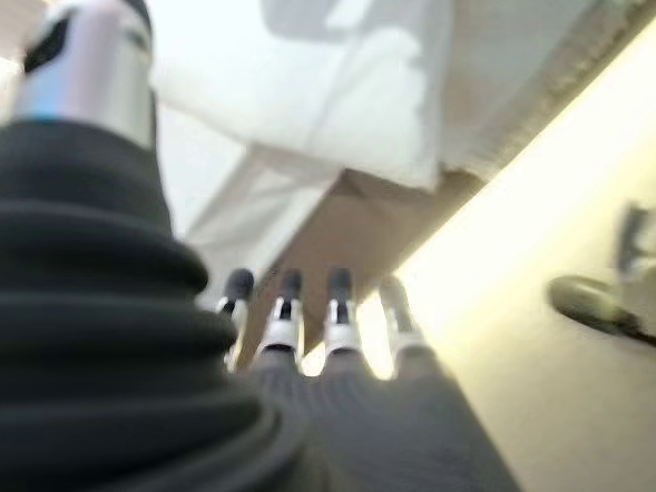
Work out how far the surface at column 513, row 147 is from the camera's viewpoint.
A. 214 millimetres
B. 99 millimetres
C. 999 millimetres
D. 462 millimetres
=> D
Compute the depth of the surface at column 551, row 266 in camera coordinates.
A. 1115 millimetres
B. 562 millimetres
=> B
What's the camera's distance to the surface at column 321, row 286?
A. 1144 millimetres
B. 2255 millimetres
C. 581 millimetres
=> C
